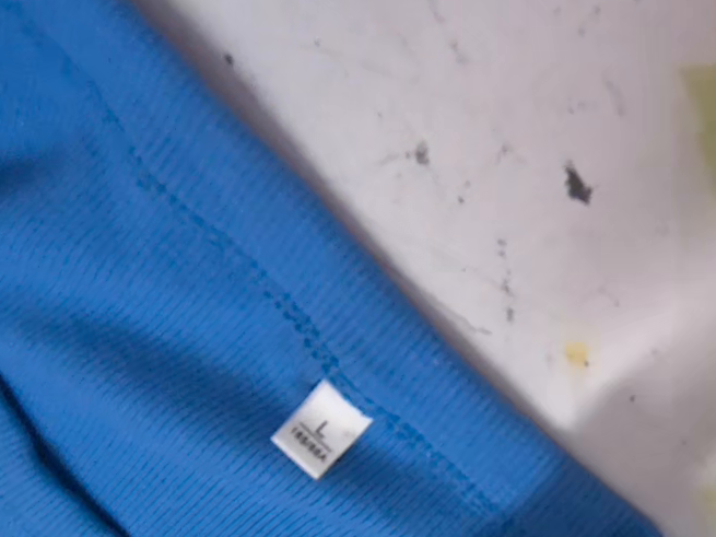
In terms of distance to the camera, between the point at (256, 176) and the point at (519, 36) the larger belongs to the point at (256, 176).
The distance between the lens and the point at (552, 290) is 4.7 in.
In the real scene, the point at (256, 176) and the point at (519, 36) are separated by 2.0 in, point to point.
